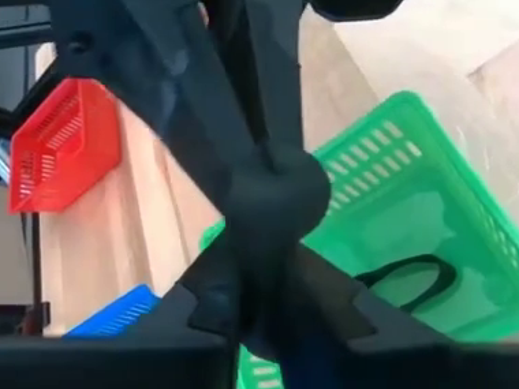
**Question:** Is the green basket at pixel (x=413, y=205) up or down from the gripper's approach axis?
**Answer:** Go down.

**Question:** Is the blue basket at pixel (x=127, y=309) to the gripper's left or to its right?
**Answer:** Left, no doubt.

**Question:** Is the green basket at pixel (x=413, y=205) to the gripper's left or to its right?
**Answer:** Right, no doubt.

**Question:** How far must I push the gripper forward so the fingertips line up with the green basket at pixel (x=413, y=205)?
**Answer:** Something like 129 mm.

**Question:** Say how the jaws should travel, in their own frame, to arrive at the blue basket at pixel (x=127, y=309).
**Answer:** The gripper should go 73 mm left, 146 mm down and 161 mm forward.

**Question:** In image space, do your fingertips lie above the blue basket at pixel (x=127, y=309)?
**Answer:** Yep.

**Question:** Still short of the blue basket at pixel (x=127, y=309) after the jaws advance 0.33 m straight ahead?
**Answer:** nope

